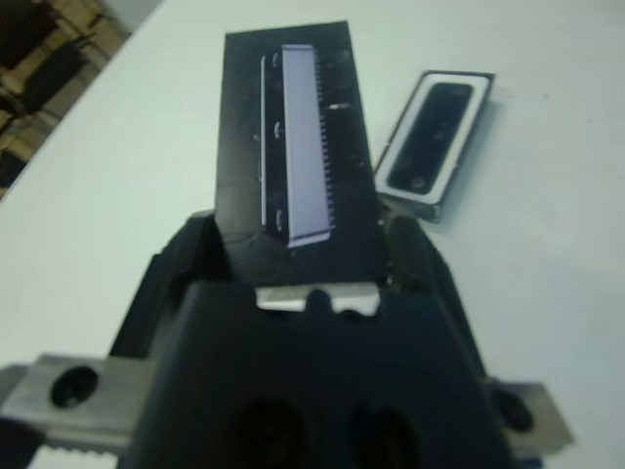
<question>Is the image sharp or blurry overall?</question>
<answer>Somewhat blurry</answer>
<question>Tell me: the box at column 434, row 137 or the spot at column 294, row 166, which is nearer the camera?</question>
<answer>the spot at column 294, row 166</answer>
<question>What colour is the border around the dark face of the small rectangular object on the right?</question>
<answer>White</answer>
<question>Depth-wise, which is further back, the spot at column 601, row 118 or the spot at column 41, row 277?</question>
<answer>the spot at column 41, row 277</answer>
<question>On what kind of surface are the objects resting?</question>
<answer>A plain white, flat surface</answer>
